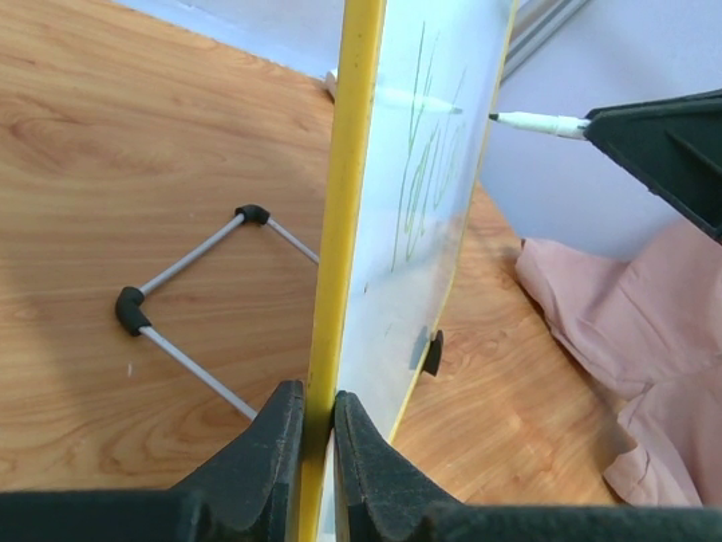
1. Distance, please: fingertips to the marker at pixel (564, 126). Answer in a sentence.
It measures 219 mm.
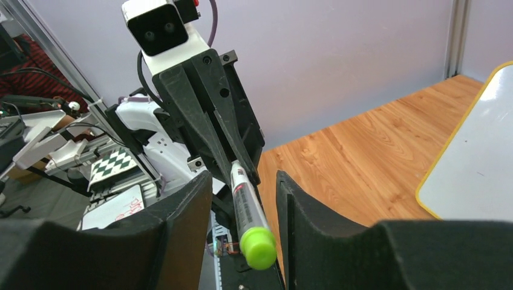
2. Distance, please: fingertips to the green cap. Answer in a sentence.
It measures 76 mm.
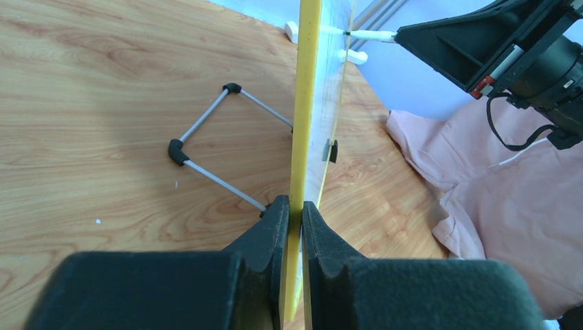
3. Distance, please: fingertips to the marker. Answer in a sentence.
It measures 211 mm.
